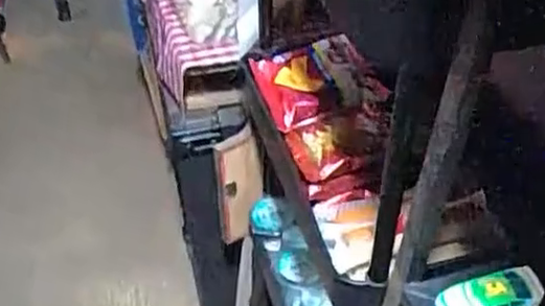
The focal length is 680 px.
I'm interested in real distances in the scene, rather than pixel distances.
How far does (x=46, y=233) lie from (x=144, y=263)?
35.7 cm

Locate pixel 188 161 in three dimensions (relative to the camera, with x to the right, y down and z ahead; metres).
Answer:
(-0.135, 0.014, 1.127)

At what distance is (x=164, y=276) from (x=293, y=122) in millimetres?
1298

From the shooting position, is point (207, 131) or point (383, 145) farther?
point (207, 131)

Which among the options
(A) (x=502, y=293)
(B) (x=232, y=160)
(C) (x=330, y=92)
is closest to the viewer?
(A) (x=502, y=293)

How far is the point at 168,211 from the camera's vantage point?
199.1 cm

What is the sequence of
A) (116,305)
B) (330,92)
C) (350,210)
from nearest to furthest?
(350,210) < (330,92) < (116,305)

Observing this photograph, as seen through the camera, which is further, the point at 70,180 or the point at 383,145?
the point at 70,180

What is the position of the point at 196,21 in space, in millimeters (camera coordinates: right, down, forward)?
(-113, -198, 1048)

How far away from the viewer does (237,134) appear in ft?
3.377

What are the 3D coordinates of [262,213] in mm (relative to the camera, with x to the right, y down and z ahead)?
(-15, 93, 1047)

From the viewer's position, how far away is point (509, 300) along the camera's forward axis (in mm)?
471

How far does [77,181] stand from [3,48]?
2.048 ft

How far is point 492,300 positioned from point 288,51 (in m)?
0.470

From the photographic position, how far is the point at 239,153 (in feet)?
3.342

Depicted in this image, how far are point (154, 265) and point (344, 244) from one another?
4.708 feet

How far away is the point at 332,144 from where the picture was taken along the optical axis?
0.746m

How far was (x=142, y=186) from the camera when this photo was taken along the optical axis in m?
2.018

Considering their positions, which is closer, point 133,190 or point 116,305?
point 116,305

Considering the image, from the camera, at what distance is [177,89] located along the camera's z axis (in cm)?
106.2

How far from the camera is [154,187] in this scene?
199.9 cm

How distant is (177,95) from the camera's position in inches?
42.50

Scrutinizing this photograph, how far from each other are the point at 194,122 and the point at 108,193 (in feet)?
3.552
